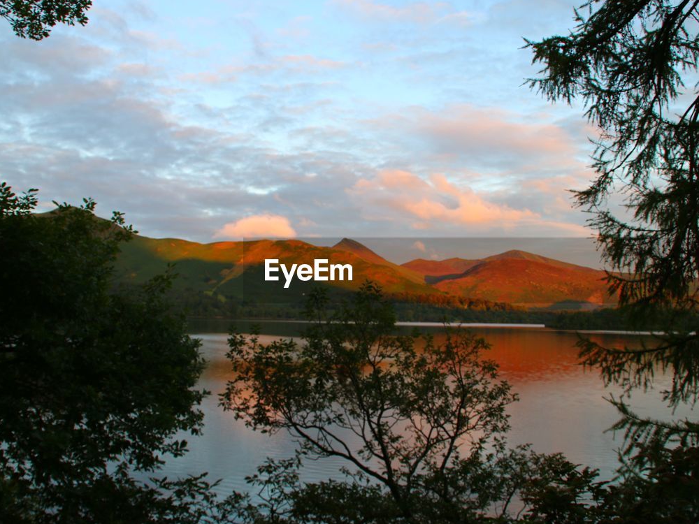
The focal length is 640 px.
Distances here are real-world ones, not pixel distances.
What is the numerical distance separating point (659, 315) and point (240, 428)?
12.7m

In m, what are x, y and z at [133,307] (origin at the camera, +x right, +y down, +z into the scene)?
(-2.21, 0.47, 6.60)

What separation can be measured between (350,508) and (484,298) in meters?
66.9

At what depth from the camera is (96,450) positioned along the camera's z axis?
5.40 m

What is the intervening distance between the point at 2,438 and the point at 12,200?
1.96 metres

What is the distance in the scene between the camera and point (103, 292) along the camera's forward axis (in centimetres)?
607

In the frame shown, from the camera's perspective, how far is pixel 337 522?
6.53m

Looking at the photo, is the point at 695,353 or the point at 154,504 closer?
the point at 695,353

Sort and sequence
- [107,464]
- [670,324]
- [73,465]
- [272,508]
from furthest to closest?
[107,464] > [272,508] > [73,465] > [670,324]

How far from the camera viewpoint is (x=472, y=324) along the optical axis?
61.8 metres

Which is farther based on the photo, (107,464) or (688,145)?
(107,464)

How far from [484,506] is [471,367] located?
158cm

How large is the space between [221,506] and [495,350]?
31.5m

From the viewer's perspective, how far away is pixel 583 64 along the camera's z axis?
4.33 metres

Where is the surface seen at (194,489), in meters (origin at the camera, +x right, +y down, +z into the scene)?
(-1.66, 2.45, 6.89)

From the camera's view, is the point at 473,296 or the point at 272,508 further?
the point at 473,296

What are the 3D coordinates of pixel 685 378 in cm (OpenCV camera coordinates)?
(209, 73, 386)

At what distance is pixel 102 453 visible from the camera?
564 cm

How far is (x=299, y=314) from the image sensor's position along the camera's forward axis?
735cm

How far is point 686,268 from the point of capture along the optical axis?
3963 millimetres

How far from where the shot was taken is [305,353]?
7231mm

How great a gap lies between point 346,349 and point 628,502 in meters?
3.87

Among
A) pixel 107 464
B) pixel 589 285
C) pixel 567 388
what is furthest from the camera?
pixel 589 285
